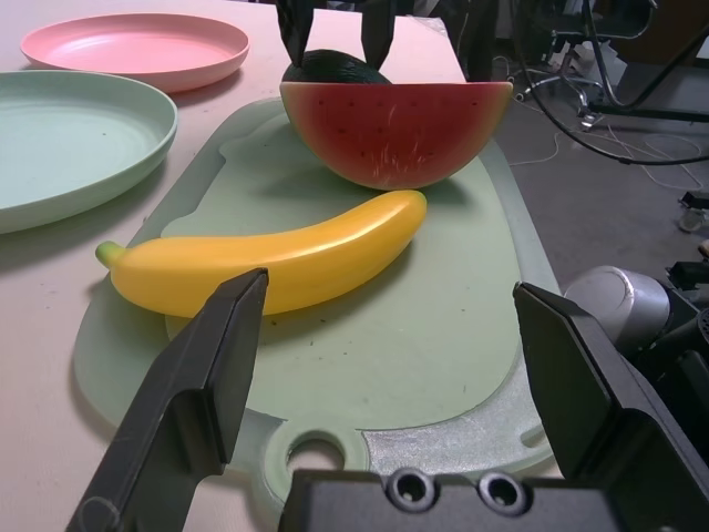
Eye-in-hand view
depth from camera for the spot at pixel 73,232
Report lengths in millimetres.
Approximately 238 mm
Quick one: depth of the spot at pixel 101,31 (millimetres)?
Approximately 452 mm
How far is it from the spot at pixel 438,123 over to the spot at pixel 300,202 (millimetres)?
Approximately 94 mm
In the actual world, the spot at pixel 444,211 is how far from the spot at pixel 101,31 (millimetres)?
Approximately 422 mm
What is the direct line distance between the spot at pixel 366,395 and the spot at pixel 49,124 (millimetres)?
Approximately 300 mm
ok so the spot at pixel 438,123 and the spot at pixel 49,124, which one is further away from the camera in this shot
The spot at pixel 49,124
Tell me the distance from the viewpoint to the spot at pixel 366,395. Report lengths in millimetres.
Approximately 170 mm
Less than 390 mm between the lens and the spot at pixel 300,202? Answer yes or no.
Yes
